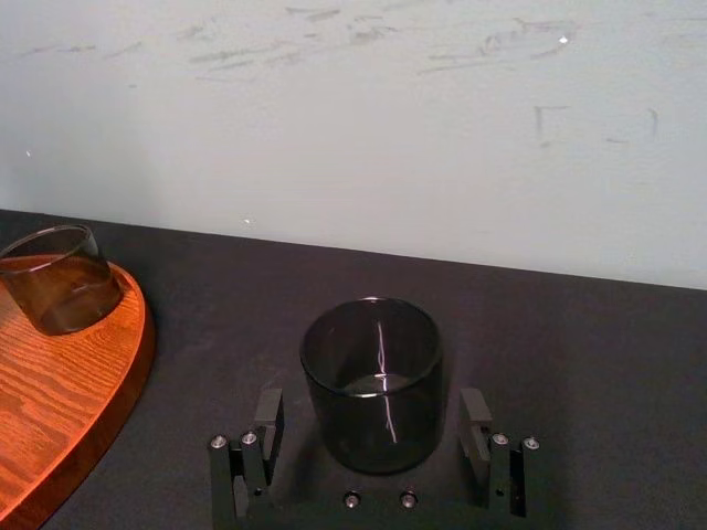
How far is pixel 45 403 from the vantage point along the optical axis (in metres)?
0.27

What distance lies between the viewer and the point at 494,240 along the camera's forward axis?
0.34m

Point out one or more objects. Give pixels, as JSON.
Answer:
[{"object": "glass", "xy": [377, 377]}]

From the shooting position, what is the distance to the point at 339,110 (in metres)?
0.33

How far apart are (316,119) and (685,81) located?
0.24 m

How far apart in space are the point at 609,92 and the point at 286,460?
28.5cm

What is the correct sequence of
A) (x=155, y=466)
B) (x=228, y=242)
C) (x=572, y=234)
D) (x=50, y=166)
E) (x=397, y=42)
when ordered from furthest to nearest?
(x=50, y=166), (x=228, y=242), (x=572, y=234), (x=397, y=42), (x=155, y=466)

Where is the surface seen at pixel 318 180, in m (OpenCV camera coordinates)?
(-0.032, -0.079, 0.376)

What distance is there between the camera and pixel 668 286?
30.3 centimetres

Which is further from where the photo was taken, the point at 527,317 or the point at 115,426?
the point at 527,317

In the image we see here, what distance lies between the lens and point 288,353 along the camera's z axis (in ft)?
0.95

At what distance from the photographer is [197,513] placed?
0.669ft

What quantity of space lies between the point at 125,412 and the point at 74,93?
1.123 feet

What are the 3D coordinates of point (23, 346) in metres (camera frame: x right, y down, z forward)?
(-0.253, 0.057, 0.327)

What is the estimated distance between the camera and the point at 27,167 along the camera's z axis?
525 mm

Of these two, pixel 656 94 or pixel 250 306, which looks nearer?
pixel 656 94

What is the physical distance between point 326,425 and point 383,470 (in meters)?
0.04

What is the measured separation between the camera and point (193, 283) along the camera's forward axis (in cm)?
38.2
